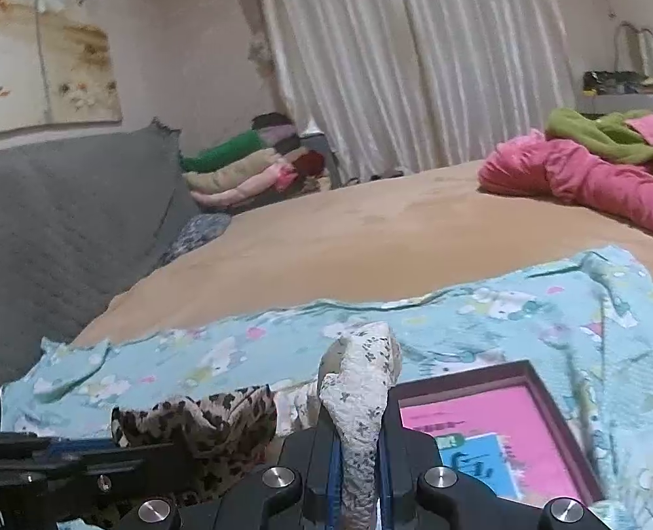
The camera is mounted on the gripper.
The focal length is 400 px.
**What's the depth of the spot at (475, 163) in this frame? Measure in metres. Just the number.**
1.66

**What's the depth of the spot at (559, 215) in this frame? Measure in metres. Just the number.**
0.81

**What's the depth of the spot at (470, 450) in this frame? Measure in metres. Just the number.**
0.31

**What's the depth of the spot at (435, 491) in this frame? Measure in metres. Just the number.**
0.07

**What's the depth of the spot at (607, 82) in this frame? Measure in metres. Just the number.**
2.33

**What's the depth of the spot at (83, 2) in this frame? Measure in metres. Just the number.**
1.43

**How far are the spot at (607, 82) and the spot at (559, 215) from each other? Measure in metres. Just the number.**
2.58

**please estimate depth for the spot at (473, 40)
Measure in metres. Just the number.**
2.49

